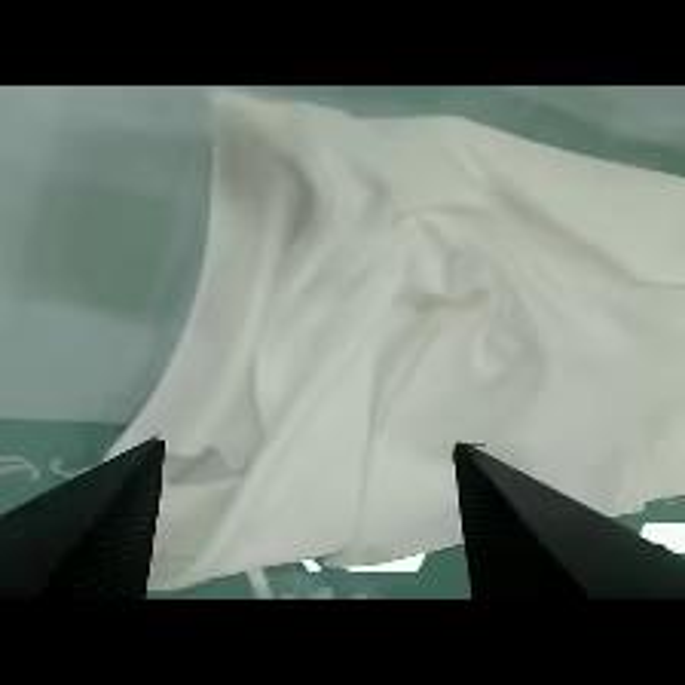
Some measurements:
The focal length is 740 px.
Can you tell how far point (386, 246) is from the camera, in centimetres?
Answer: ~26.5 centimetres
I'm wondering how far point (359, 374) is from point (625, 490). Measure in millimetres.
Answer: ~193 millimetres
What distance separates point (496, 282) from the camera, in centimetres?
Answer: ~29.7 centimetres
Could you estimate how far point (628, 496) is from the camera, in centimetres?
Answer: ~39.3 centimetres
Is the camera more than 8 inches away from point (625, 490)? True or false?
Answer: True
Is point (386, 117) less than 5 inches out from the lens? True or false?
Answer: False
